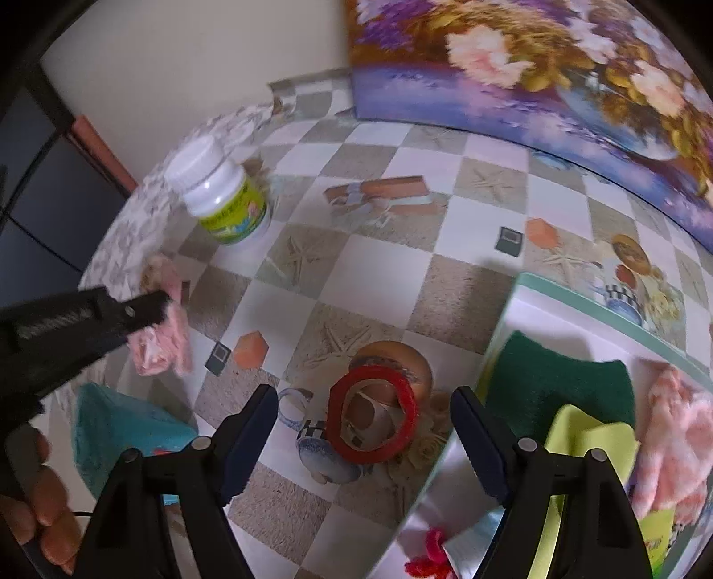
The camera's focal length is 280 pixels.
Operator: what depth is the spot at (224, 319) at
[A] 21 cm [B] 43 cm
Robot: A
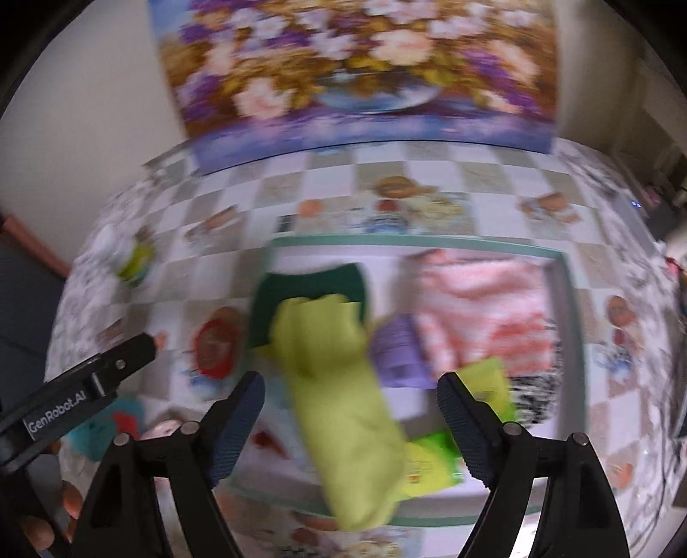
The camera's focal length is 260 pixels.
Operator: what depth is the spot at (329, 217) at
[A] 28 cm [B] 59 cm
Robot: A
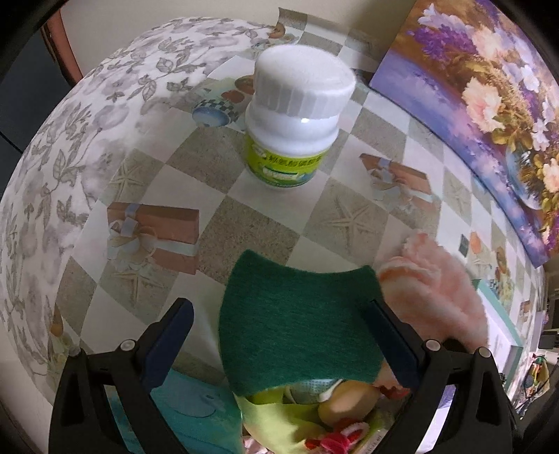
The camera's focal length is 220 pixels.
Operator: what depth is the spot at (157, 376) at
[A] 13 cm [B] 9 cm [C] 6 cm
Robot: C
